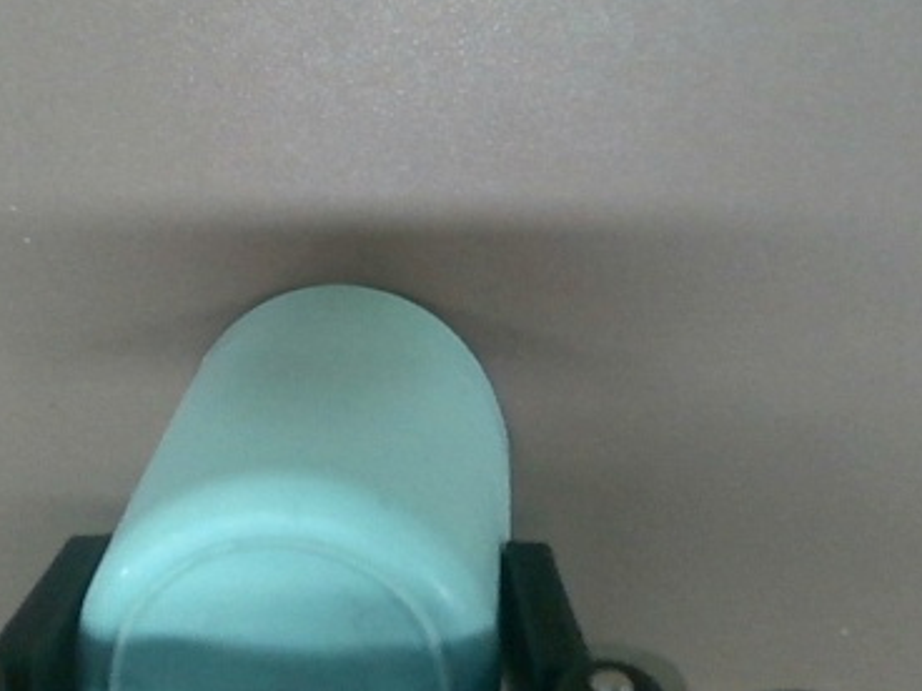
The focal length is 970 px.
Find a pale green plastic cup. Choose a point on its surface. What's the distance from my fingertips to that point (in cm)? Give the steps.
Where the fingertips would meet: at (315, 589), depth ≈ 16.4 cm
Pale green plastic cup: at (286, 632), depth ≈ 12.1 cm
Ahead = object depth − fingertip depth = 12.1 − 16.4 = -4.3 cm
Right of the fingertips ≈ -0.1 cm
Down from the fingertips ≈ -1.0 cm
Straight-line distance = √(ahead² + right² + down²) = √((-4.3)² + (-0.1)² + (-1.0)²) = 4.4 cm
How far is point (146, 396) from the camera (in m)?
0.206
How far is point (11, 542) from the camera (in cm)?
21.1
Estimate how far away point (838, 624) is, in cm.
20.3
